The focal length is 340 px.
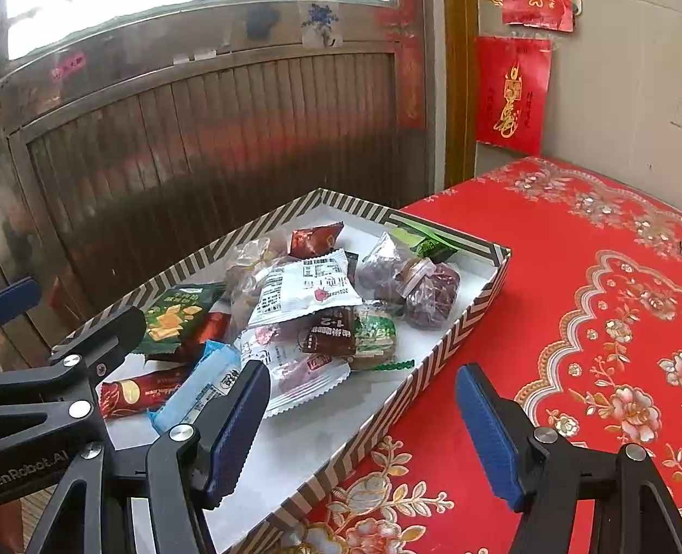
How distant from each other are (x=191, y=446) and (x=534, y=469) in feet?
0.275

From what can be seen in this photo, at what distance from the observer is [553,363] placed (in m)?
0.195

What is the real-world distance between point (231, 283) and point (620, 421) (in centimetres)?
30.3

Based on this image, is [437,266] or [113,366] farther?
[437,266]

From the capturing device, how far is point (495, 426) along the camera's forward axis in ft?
0.253

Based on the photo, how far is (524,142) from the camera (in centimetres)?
58.0

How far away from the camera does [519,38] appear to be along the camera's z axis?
0.486m

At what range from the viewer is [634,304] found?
0.731 feet

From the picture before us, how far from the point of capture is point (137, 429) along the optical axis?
0.181 m

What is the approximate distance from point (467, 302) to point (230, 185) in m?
0.359

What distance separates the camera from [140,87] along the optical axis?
30.0 centimetres

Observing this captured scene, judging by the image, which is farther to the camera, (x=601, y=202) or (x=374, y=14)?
(x=374, y=14)

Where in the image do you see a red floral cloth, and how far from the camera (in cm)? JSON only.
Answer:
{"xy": [638, 323], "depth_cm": 20.5}

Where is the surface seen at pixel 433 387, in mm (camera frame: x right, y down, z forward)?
(57, 69, 196)

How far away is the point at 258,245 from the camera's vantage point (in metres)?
0.265

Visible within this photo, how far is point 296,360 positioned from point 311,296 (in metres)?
0.035

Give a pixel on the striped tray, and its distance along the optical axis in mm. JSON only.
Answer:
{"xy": [469, 317], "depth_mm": 204}

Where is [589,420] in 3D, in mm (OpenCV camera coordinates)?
(155, 90, 153)

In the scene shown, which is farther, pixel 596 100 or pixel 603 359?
pixel 596 100
